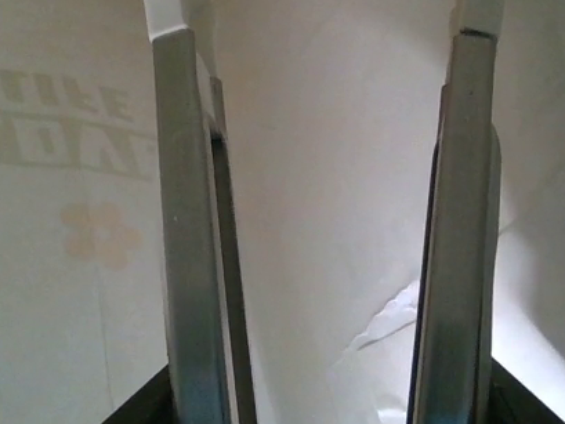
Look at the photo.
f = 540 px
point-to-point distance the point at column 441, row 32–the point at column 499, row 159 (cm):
4.6
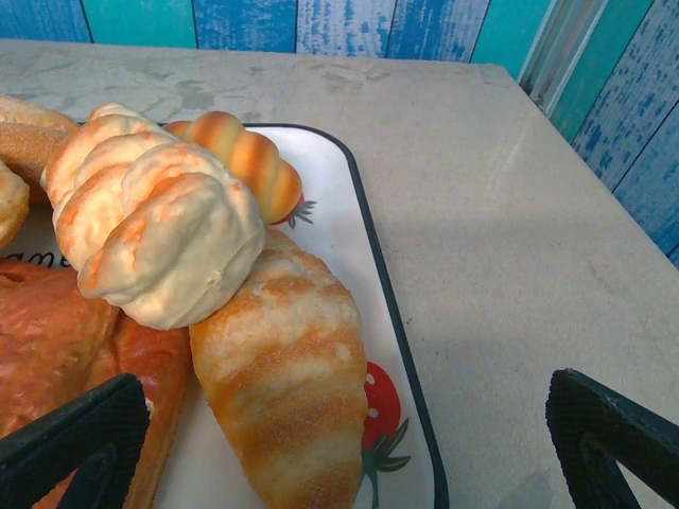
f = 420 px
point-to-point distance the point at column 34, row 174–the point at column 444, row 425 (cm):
22.3
